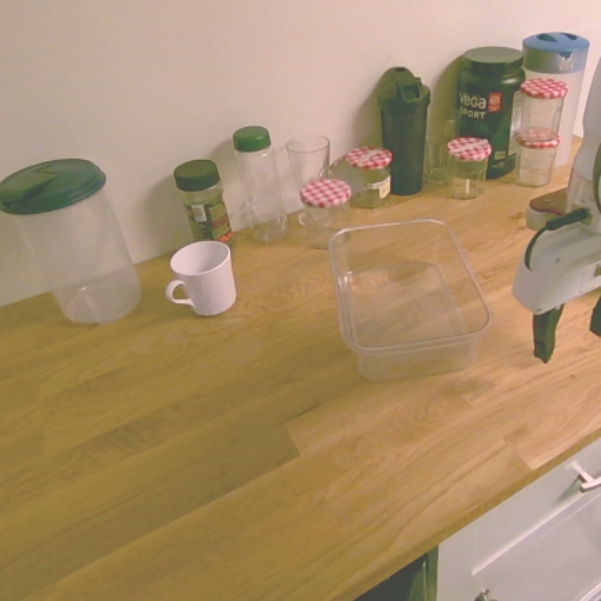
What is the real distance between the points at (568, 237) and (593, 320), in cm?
19.2
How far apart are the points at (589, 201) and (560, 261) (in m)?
0.06
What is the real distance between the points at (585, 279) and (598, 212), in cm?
7.7
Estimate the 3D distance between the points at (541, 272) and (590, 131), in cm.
13.0
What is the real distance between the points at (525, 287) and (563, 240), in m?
0.06
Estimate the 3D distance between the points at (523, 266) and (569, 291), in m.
0.06
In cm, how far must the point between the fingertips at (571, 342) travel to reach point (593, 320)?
4.2
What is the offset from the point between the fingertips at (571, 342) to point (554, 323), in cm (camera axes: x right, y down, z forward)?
-4.2, -2.9, -6.7
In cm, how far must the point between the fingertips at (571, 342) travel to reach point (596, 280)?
11.2
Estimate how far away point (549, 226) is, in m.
0.49
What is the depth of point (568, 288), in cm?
53.5
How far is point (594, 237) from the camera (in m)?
0.51
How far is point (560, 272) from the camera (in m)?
0.51
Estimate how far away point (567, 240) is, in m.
0.50
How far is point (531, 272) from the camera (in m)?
0.51
